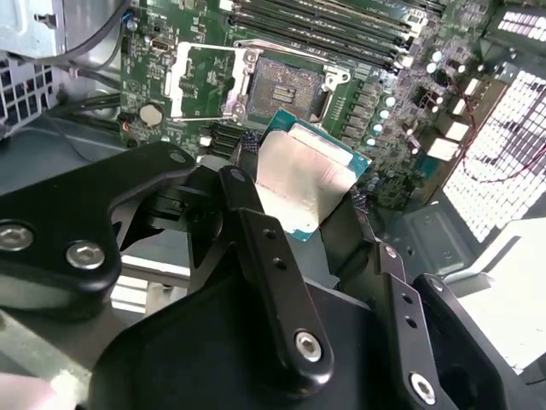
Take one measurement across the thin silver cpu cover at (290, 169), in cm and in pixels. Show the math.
Actual span ≈ 4.3 cm
Opposite edges: (260, 148), (338, 203)
Span in the image = sqrt((338 - 260)^2 + (203 - 148)^2) = 95 px
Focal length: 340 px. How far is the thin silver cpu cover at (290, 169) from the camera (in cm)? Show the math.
Depth = focal length * actual span / span in the image = 340 * 4.3 / 95 = 15.4 cm
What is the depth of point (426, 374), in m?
0.070
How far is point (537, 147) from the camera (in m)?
0.223
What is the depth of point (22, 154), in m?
0.286
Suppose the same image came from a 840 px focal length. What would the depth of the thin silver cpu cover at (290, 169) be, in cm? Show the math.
Depth = focal length * actual span / span in the image = 840 * 4.3 / 95 = 38.0 cm
